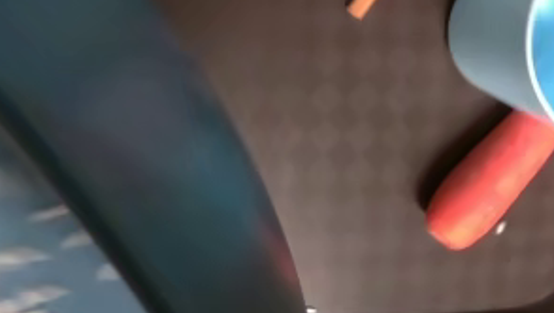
In camera coordinates, point (456, 70) has a depth of 28.0cm.
The camera sees point (505, 32) at a depth of 21.7cm.
As far as I can tell, point (498, 296) is 31.2cm from the camera.
The depth of point (245, 97) is 26.4cm.
The distance between the camera and point (358, 289) comes out to 29.4cm.
Seen from the camera, point (477, 112) lies at a depth of 28.6cm.
